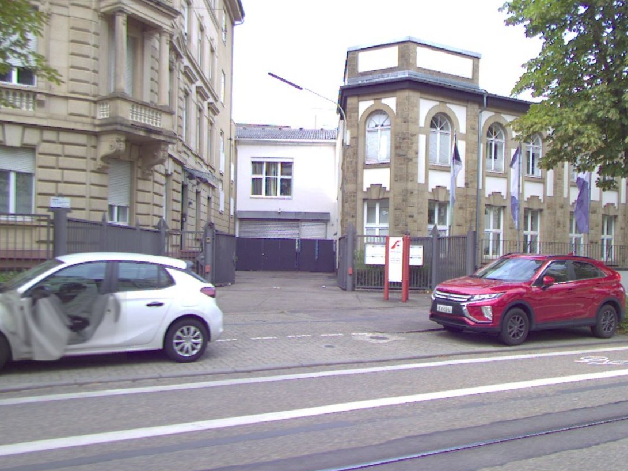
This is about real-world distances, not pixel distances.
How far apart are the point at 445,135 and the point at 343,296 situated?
11.2 m

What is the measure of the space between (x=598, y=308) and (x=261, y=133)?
30.6 m

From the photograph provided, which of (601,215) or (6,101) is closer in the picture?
(6,101)

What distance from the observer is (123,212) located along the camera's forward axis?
60.7 feet

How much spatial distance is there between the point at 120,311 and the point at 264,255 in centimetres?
2866

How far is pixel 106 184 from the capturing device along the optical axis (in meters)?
17.9

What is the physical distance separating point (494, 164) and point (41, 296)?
22.1 meters

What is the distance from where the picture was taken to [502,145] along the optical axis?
998 inches

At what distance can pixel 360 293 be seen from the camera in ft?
53.9

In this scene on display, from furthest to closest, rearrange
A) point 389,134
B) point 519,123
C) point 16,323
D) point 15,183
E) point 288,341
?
point 389,134 → point 15,183 → point 519,123 → point 288,341 → point 16,323

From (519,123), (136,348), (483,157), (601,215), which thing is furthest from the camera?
(601,215)

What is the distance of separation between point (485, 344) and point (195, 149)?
20775 mm

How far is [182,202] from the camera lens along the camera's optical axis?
2499 centimetres

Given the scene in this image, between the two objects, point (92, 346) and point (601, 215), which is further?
point (601, 215)

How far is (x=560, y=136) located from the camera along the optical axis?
1319 centimetres

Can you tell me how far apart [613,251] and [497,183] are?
8.78 metres

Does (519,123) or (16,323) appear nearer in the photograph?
(16,323)

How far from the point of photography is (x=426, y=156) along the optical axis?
23.4 meters

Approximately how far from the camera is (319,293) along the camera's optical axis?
16.1 m

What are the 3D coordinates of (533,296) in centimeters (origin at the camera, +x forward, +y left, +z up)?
(1064, -414, -111)

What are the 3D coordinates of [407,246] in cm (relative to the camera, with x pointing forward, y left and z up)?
(1882, -310, -35)

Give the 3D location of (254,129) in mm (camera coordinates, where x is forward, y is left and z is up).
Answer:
(42517, 4423, 7533)

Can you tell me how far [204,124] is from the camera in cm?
2946
